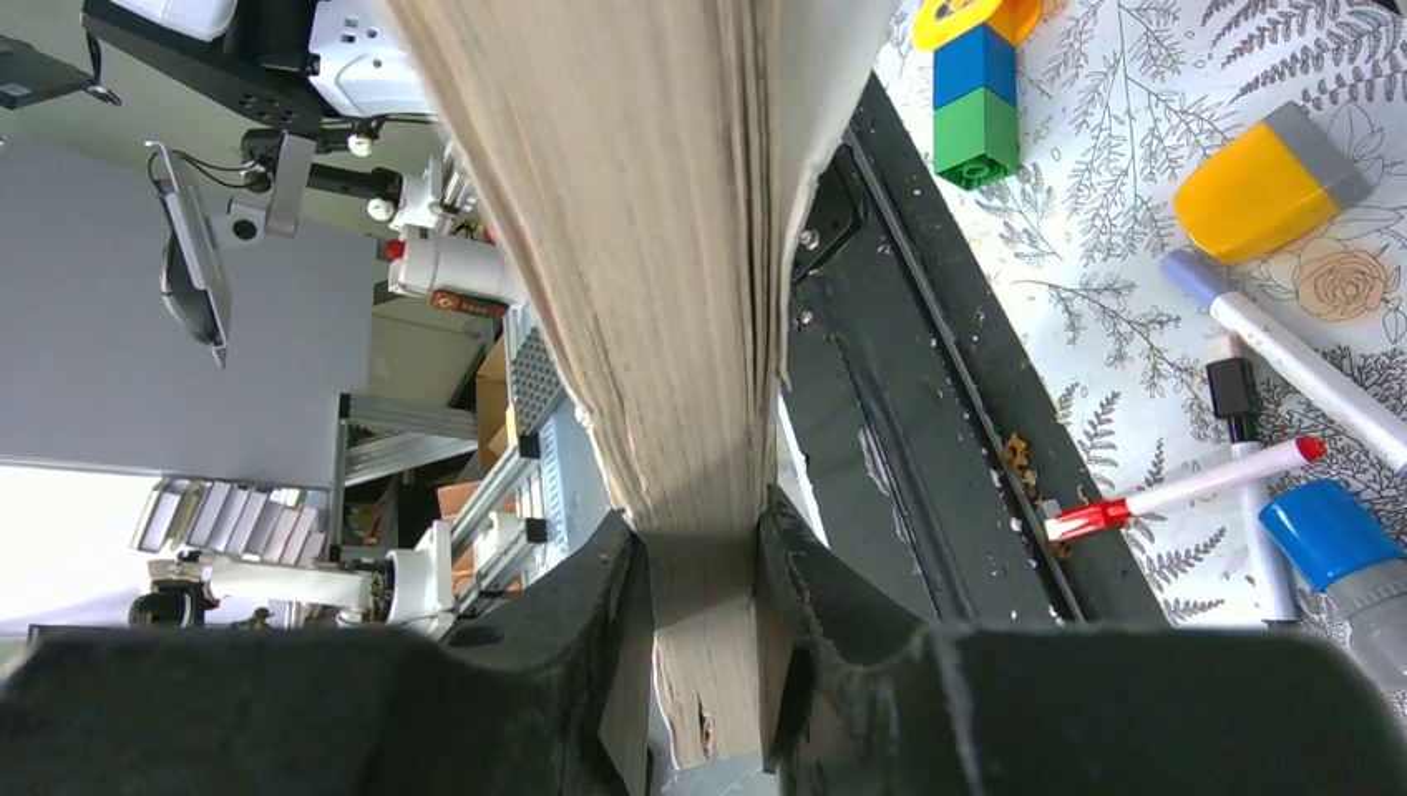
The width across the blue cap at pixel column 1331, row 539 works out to 1 inch.
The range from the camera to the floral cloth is 13 inches.
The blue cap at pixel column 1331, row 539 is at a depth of 9 inches.
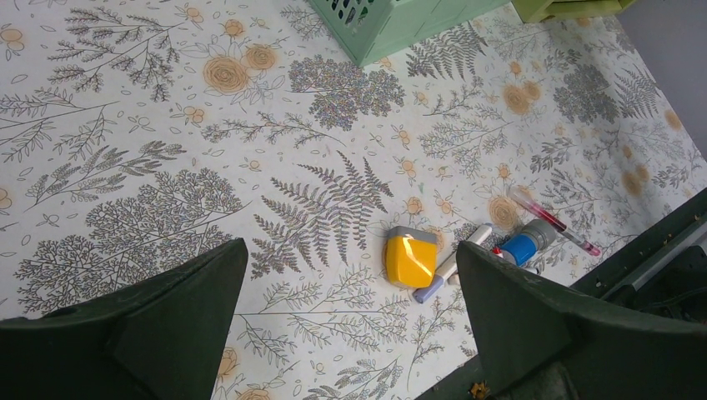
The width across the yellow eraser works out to 2 inches.
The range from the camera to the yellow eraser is 13 inches.
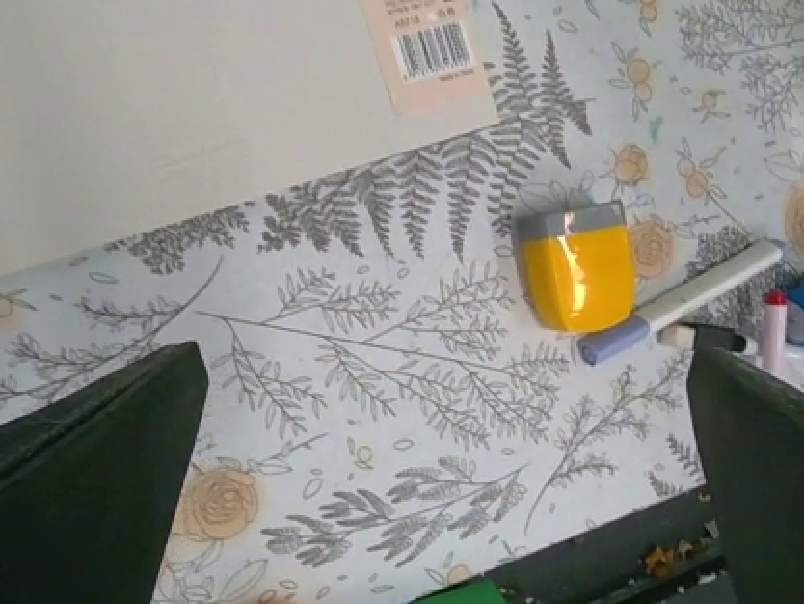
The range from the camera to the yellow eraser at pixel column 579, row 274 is 13 inches.
